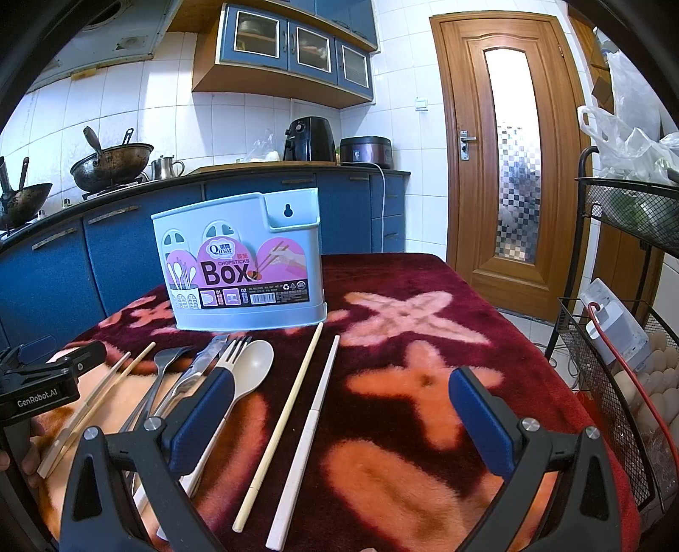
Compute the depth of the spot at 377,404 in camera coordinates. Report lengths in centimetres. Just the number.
15.2
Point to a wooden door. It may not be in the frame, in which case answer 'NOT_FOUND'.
504,162
